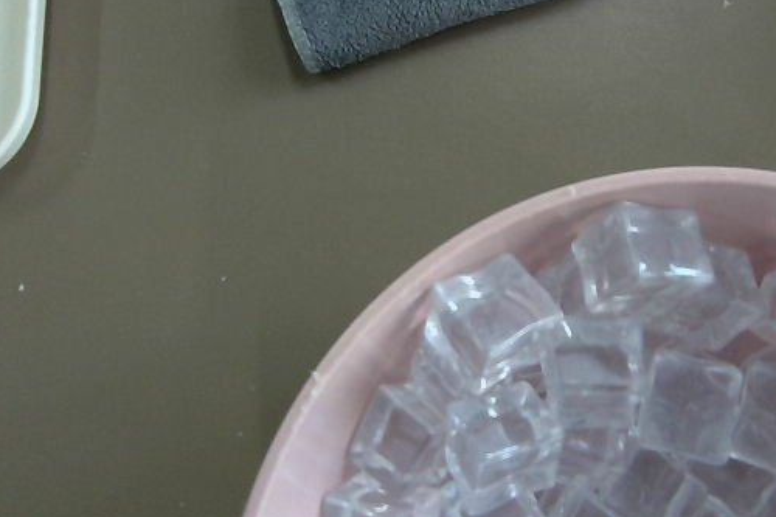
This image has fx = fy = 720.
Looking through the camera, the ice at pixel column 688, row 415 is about 7 inches away.
